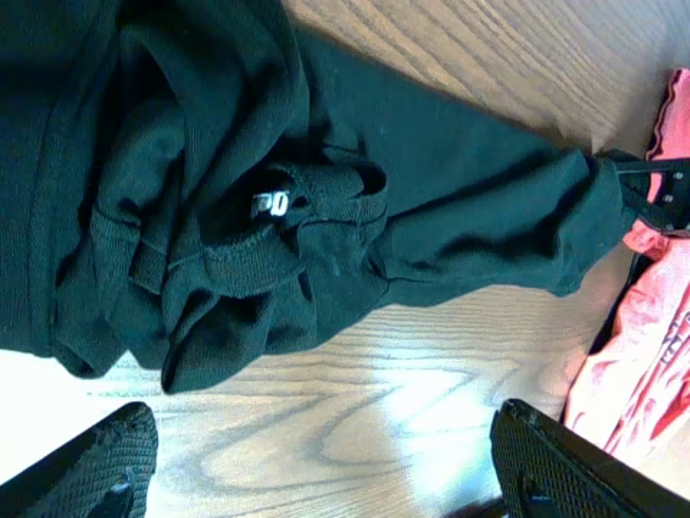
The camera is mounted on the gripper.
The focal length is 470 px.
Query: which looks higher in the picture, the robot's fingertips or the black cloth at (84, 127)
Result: the black cloth at (84, 127)
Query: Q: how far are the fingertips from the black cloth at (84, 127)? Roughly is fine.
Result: about 5 inches
